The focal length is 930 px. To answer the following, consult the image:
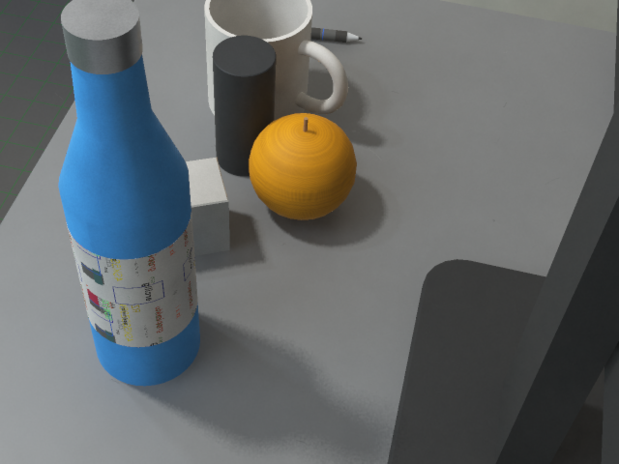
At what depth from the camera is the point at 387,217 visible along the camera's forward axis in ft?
2.000

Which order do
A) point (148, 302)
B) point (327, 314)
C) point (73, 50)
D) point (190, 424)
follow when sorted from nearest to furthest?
1. point (73, 50)
2. point (148, 302)
3. point (190, 424)
4. point (327, 314)

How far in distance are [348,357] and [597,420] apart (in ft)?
0.465

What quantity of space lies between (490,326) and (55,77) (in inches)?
52.31

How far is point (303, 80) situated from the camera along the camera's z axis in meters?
0.642

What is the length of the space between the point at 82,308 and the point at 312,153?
165 mm

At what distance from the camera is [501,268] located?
57.5cm

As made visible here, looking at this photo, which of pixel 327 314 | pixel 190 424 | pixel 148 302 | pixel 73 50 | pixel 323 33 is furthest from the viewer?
pixel 323 33

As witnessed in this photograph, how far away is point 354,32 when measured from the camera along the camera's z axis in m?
0.731

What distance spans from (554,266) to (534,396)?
0.061 metres

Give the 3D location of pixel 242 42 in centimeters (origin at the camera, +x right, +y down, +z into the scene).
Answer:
(-4.2, -11.8, 57.8)

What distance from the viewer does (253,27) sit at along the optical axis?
2.187 ft

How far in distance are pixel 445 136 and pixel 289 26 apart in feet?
0.443

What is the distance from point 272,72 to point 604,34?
320 millimetres

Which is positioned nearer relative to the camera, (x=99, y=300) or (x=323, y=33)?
(x=99, y=300)

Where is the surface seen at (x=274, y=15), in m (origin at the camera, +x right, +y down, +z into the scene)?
(-0.025, -0.153, 0.657)

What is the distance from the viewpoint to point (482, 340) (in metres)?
0.540

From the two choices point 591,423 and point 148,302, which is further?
point 591,423

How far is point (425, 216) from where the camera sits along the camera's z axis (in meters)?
0.612

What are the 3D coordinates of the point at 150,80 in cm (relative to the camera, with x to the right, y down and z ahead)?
(-11.7, -11.1, 68.3)

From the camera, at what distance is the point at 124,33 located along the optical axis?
356mm

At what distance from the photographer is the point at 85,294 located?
475 millimetres

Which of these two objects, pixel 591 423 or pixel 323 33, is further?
pixel 323 33
